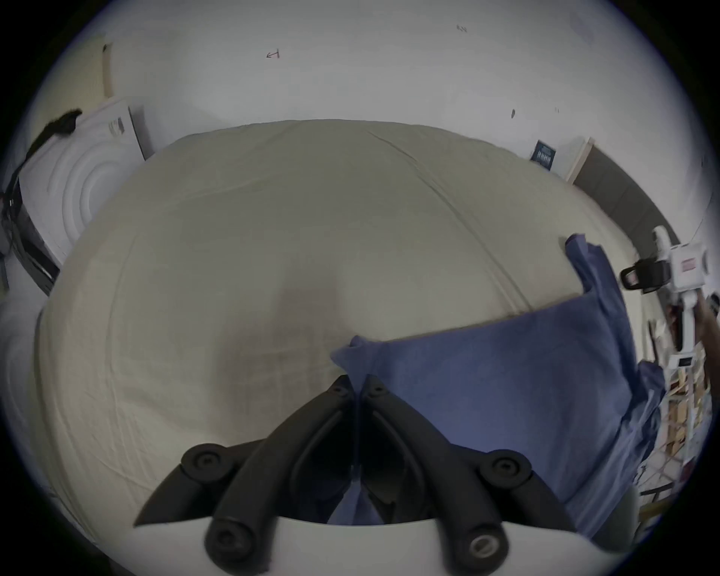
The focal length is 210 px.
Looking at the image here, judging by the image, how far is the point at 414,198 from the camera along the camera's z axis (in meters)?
0.27

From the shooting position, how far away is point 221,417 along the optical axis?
0.11m

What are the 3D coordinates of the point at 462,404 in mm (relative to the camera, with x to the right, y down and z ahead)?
(75, 85, 130)

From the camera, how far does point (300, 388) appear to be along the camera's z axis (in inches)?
5.24

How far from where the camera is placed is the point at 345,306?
0.562ft

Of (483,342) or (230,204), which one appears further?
(230,204)

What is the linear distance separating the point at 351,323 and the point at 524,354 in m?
0.16

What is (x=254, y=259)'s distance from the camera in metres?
0.19

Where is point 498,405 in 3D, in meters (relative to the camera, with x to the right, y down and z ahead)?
(0.110, 0.093, 0.129)

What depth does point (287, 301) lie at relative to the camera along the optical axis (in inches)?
6.64

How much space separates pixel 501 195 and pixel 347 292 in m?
0.37

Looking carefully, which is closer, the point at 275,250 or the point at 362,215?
the point at 275,250

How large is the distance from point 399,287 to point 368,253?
0.05 m

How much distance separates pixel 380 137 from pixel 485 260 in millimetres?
407

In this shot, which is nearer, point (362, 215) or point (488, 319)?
point (488, 319)

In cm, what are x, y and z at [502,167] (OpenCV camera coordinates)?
(40.3, -34.6, 45.3)

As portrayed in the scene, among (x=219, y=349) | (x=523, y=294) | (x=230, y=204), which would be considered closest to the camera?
(x=219, y=349)

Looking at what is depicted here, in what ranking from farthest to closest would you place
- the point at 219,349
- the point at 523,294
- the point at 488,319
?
1. the point at 523,294
2. the point at 488,319
3. the point at 219,349

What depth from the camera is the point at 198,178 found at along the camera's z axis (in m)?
0.28

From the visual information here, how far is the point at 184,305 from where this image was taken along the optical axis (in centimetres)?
15.3

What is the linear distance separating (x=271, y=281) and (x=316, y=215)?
98mm

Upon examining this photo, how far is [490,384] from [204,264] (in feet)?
0.94

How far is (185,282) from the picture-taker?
0.17 metres
